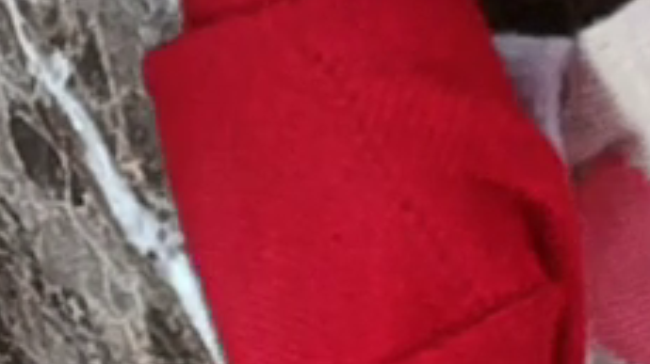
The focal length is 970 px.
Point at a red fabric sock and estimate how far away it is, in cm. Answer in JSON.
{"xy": [374, 201], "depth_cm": 6.8}
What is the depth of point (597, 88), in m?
0.079
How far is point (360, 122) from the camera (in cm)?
6.8
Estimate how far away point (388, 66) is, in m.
0.068
